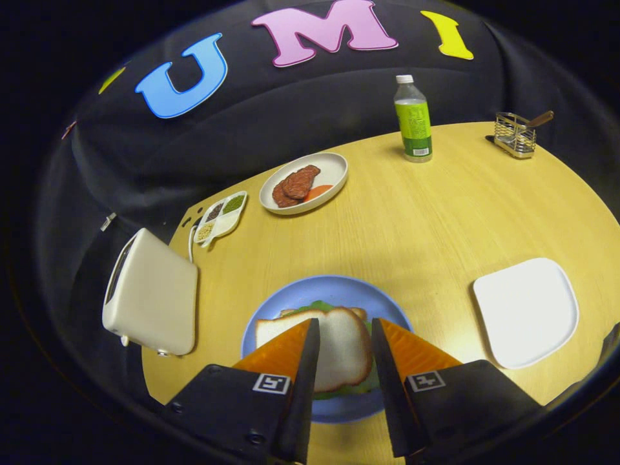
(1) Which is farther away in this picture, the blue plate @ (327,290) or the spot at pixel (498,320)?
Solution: The blue plate @ (327,290).
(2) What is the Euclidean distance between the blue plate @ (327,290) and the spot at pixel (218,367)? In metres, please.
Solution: Around 0.192 metres.
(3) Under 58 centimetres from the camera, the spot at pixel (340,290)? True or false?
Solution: True.
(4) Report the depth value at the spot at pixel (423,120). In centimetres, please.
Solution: Around 29.2 centimetres.
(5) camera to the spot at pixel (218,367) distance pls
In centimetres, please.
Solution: Around 7.4 centimetres.
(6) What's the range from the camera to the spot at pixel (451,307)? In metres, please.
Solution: Around 0.184 metres.
